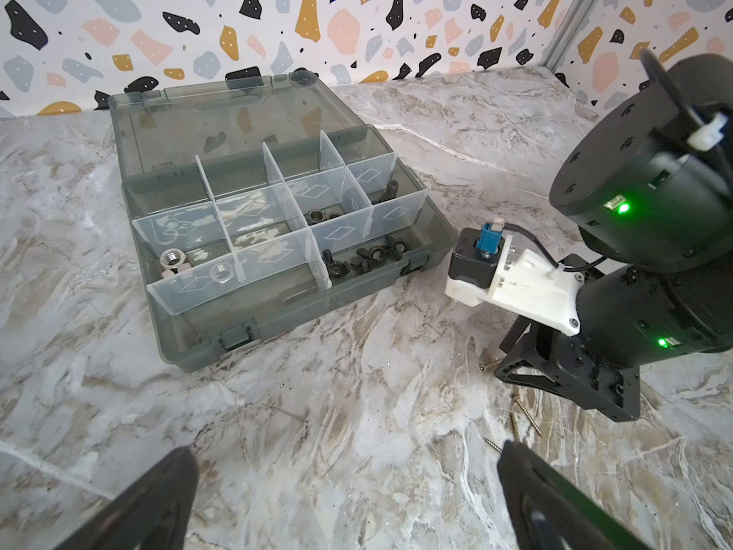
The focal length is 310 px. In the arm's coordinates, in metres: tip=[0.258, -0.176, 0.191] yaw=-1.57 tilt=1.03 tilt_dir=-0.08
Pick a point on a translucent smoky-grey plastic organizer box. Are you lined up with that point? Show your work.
Translucent smoky-grey plastic organizer box: at (259, 174)
Where the gripper would land if it went straight down: (317, 485)
Gap right in the picture ~ -0.087 m
Gap up in the picture ~ 0.309 m
Picture right, in the arm's axes = (cos(yaw), sin(yaw)) = (cos(-1.57), sin(-1.57)) = (0.001, -1.000)
Picture up, in the arm's axes = (-sin(yaw), cos(yaw)) = (1.000, 0.001)
Move = gap right * picture right + gap up * picture up = -0.087 * (0.001, -1.000) + 0.309 * (1.000, 0.001) = (0.309, 0.087) m
Target = tip + move = (0.258, -0.176) + (0.309, 0.087) = (0.567, -0.089) m
Distance to move = sqrt(0.309**2 + 0.087**2) = 0.321 m
Lined up (within 0.02 m)? 0.321 >= 0.02, so no
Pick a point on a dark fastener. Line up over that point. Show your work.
Dark fastener: at (338, 268)
Where the gripper would land if it went straight down: (317, 485)
Gap right in the picture ~ 0.014 m
Gap up in the picture ~ 0.195 m
Picture right, in the arm's axes = (cos(yaw), sin(yaw)) = (cos(-1.57), sin(-1.57)) = (0.001, -1.000)
Picture up, in the arm's axes = (-sin(yaw), cos(yaw)) = (1.000, 0.001)
Move = gap right * picture right + gap up * picture up = 0.014 * (0.001, -1.000) + 0.195 * (1.000, 0.001) = (0.195, -0.014) m
Target = tip + move = (0.258, -0.176) + (0.195, -0.014) = (0.453, -0.190) m
Distance to move = sqrt(0.195**2 + (-0.014)**2) = 0.196 m
Lined up before the move (within 0.02 m)? 0.196 >= 0.02, so no
